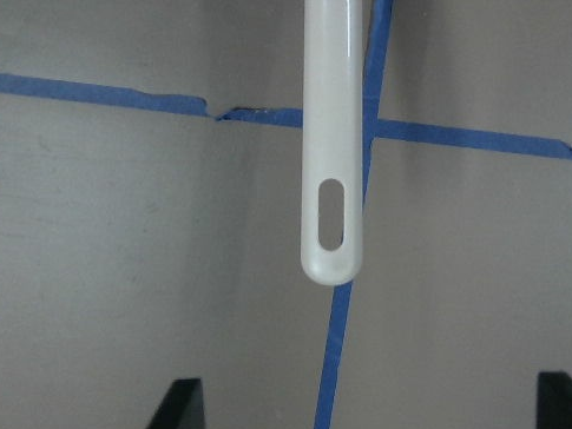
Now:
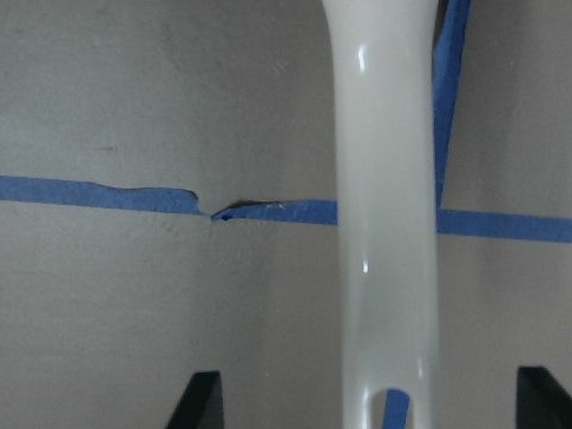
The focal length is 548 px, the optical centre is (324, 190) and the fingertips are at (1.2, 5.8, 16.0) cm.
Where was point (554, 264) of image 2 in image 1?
[454, 163]
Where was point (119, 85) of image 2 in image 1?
[158, 18]
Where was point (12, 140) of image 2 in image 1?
[77, 55]
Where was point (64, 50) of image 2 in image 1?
out of view
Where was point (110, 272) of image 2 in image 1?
[137, 159]
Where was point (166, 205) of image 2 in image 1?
[183, 108]
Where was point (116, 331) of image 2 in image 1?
[138, 209]
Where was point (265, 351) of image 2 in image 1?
[248, 229]
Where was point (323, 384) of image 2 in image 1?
[290, 258]
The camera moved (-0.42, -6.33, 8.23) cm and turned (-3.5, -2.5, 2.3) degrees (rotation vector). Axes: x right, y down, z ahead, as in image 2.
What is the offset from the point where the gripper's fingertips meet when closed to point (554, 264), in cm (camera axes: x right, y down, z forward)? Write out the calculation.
In image 1: (454, 163)
Lens distortion: small
With the camera's turn undone = (454, 163) rotated by (3.5, 2.5, -2.3) degrees = (478, 123)
Shift in y = 123 − 264 = -141 px
Pixels from centre = 123 − 190 = -67 px
Depth = (focal length × move down − pixels from centre × move ahead) / shift = (548 × (-6.33) − (-67) × 8.23) / (-141) = (-3468.84 − (-551.41)) / (-141) = -2917.43 / (-141) = 20.7 cm
Right of the camera = (x − centre x) × depth / focal length = (554 − 324) × 20.7 / 548 = 8.7 cm
Down from the camera = (y − centre y) × depth / focal length = (264 − 190) × 20.7 / 548 = 2.8 cm
Offset = (right, down, depth) − fingertips = (8.7, 2.8, 20.7) − (1.2, 5.8, 16.0) = (7.5, -3.0, 4.7) cm
Between the fingers? no
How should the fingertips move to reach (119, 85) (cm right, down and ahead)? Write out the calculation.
In image 1: (158, 18)
Lens distortion: small
With the camera's turn undone = (158, 18) rotated by (3.5, 2.5, -2.3) degrees = (173, -11)
Shift in y = -11 − 85 = -96 px
Pixels from centre = -11 − 190 = -201 px
Depth = (focal length × move down − pixels from centre × move ahead) / shift = (548 × (-6.33) − (-201) × 8.23) / (-96) = (-3468.84 − (-1654.23)) / (-96) = -1814.61 / (-96) = 18.9 cm
Right of the camera = (x − centre x) × depth / focal length = (119 − 324) × 18.9 / 548 = -7.1 cm
Down from the camera = (y − centre y) × depth / focal length = (85 − 190) × 18.9 / 548 = -3.6 cm
Offset = (right, down, depth) − fingertips = (-7.1, -3.6, 18.9) − (1.2, 5.8, 16.0) = (-8.3, -9.4, 2.9) cm
Between the fingers? no
